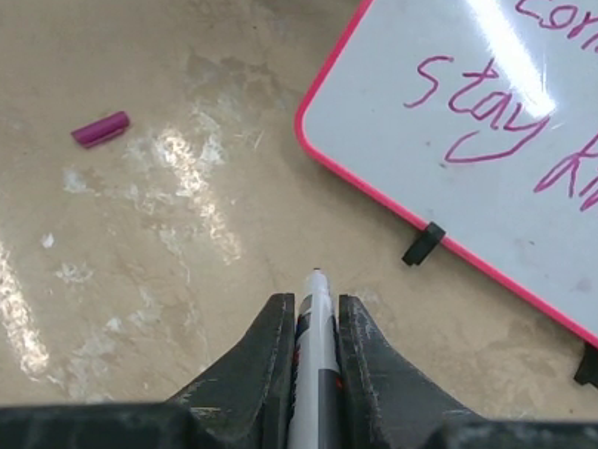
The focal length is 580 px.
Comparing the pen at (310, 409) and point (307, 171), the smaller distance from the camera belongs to the pen at (310, 409).
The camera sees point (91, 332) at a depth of 15.4 inches.
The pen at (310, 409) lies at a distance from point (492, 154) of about 13.1 inches.
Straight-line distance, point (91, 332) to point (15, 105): 7.4 inches.
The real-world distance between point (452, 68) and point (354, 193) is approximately 4.5 inches.
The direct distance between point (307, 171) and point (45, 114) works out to 8.0 inches.
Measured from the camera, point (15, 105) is 17.7 inches away.
